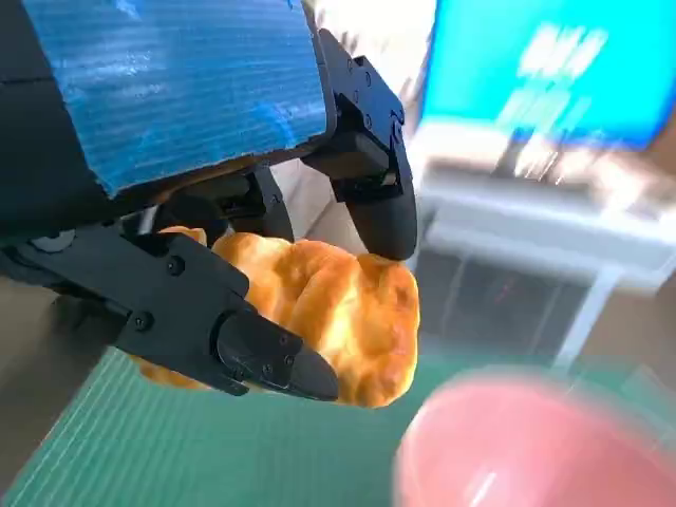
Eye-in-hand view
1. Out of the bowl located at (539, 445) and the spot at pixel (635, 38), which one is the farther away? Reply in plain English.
The spot at pixel (635, 38) is further.
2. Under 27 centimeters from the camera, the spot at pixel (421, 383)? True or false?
false
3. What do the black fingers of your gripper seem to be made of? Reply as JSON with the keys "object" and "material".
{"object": "gripper fingers", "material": "plastic"}
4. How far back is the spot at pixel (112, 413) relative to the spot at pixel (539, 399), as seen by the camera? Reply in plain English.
Depth difference is 4.9 centimeters.
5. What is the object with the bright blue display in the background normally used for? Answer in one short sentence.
It is a screen, normally used for showing information or images from a computer.
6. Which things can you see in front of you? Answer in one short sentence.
I can see my black gripper holding a golden-brown, bread-like item, a pink bowl, a green ridged surface, and a blurry screen and white table in the background.
